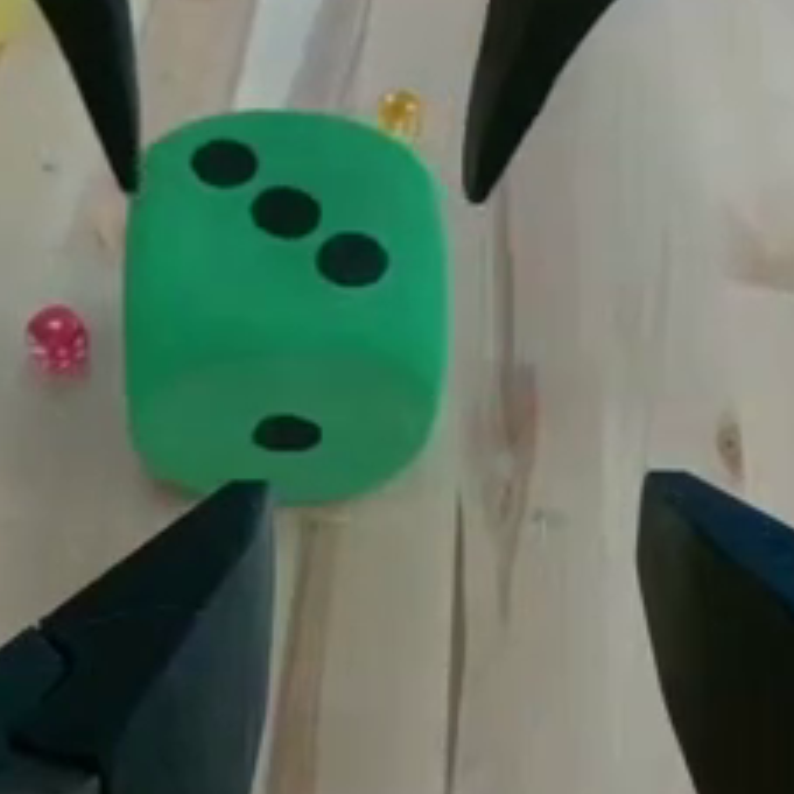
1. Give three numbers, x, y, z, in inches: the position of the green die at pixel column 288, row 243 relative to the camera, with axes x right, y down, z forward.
(-0.7, -1.0, 10.5)
